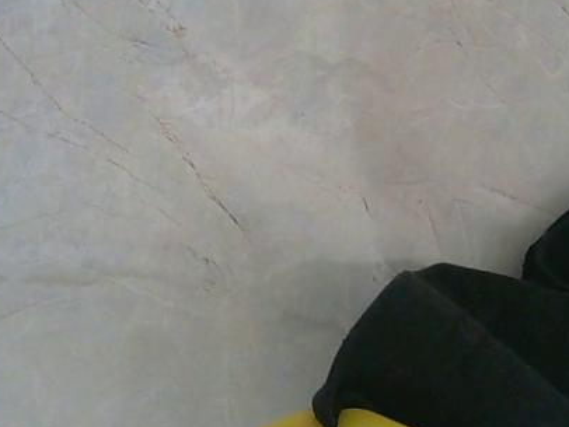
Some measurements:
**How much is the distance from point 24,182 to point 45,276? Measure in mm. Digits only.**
27

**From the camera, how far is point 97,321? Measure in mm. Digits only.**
160

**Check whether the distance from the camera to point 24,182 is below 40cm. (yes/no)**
Yes

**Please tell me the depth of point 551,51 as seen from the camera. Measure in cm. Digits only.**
18

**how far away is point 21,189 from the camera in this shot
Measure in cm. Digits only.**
16

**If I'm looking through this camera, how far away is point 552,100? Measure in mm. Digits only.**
181

